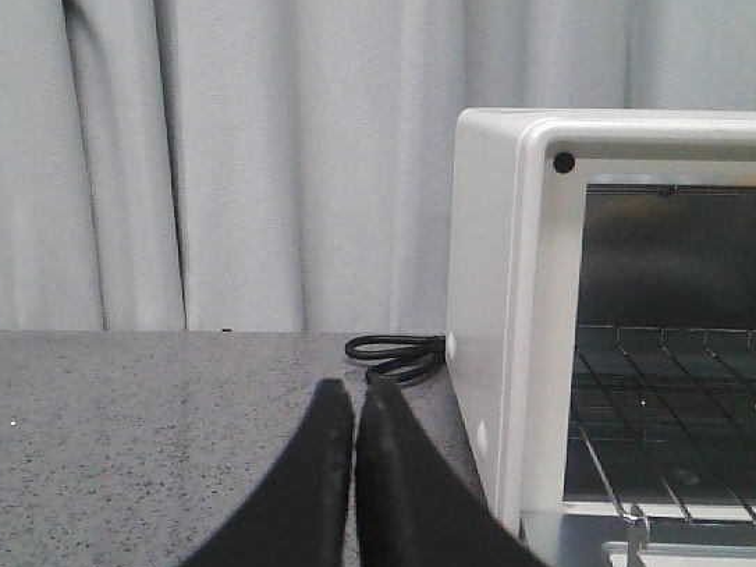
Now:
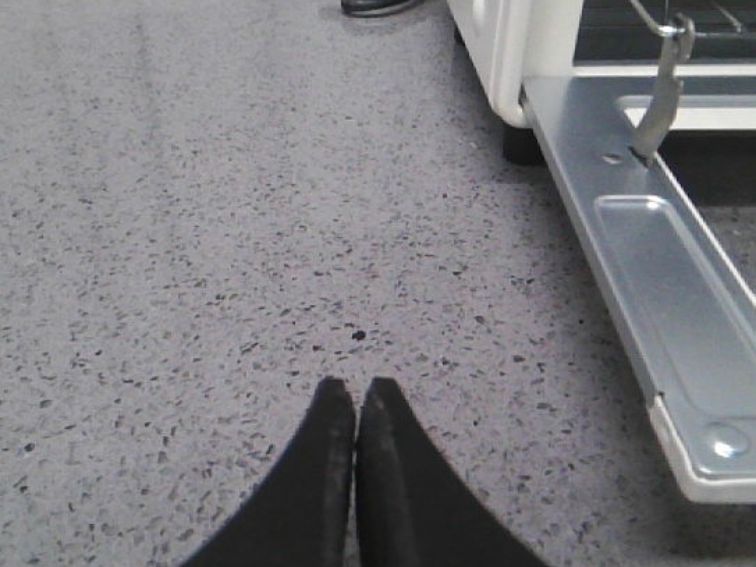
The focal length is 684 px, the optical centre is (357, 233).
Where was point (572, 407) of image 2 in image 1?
out of view
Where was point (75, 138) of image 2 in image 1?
[129, 529]
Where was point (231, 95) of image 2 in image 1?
hidden
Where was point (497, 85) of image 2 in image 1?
[500, 516]
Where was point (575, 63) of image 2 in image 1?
[565, 499]
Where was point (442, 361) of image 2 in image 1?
out of view
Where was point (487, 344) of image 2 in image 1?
out of view
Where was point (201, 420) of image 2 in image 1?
out of view
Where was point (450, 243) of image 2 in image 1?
out of view
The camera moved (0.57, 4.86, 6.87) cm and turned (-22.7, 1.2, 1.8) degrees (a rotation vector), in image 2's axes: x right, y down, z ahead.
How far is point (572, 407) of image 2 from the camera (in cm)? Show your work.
In image 1: out of view, so can't triangulate
Depth by eye ≈ 17.4 cm
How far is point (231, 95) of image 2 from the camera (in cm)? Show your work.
In image 1: hidden, so can't triangulate
Depth by eye ≈ 34.1 cm
